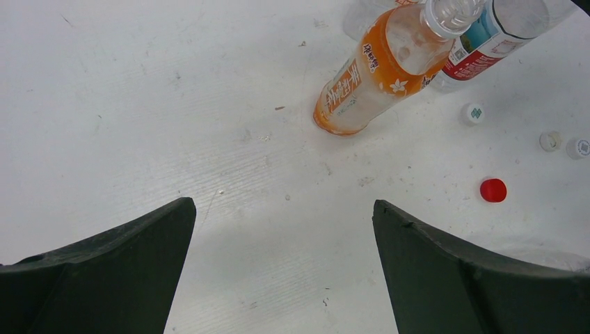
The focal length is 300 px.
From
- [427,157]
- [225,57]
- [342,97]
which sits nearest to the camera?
[342,97]

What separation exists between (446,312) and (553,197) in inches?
19.19

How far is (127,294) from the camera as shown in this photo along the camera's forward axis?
3.55 inches

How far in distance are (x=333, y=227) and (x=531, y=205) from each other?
0.970 ft

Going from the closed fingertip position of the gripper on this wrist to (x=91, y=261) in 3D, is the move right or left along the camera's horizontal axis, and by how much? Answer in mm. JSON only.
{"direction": "left", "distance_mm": 45}

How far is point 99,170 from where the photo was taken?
323 mm

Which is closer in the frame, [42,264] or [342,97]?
[42,264]

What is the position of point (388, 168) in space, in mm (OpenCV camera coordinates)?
(123, -3, 388)

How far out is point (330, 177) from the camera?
1.219 ft

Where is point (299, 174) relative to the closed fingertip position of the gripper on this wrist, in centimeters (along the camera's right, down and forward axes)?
(1.3, -1.3, 21.5)

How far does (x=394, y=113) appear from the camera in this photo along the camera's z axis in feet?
1.313

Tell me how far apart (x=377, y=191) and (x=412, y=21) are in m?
0.228

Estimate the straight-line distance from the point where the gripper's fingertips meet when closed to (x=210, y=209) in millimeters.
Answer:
212

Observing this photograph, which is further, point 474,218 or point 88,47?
point 474,218

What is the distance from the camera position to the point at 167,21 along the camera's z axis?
1.174ft

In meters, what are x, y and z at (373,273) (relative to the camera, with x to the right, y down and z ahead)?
(0.098, 0.126, 0.367)

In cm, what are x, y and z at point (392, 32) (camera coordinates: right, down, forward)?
(6.7, -9.4, 20.2)

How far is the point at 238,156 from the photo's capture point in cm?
35.4

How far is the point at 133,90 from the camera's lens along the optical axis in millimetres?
340

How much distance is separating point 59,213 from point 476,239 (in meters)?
0.500

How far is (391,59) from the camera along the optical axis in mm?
208

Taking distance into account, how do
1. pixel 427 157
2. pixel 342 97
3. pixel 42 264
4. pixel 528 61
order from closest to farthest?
pixel 42 264
pixel 342 97
pixel 427 157
pixel 528 61

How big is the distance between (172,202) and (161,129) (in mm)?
239

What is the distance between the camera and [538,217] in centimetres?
42.1

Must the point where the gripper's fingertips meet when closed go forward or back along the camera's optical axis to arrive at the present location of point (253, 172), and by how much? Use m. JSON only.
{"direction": "forward", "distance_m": 0.205}

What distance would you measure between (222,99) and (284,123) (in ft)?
0.257

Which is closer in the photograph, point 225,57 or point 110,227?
point 110,227
